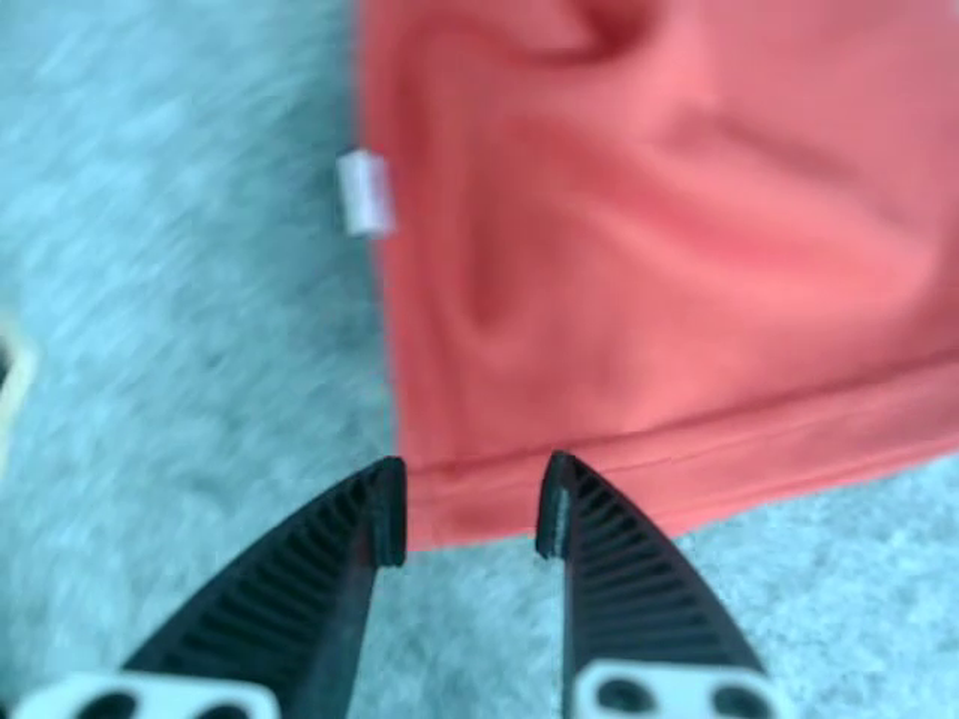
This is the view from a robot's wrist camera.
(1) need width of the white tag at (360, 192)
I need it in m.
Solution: The white tag at (360, 192): about 0.011 meters.
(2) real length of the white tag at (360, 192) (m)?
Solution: That's around 0.020 meters.
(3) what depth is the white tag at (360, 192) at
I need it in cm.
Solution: Approximately 15.0 centimeters.
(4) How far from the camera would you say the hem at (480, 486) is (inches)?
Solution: About 5.8 inches from the camera.
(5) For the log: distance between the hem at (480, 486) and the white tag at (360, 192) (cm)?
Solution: Somewhere around 7.0 centimeters.
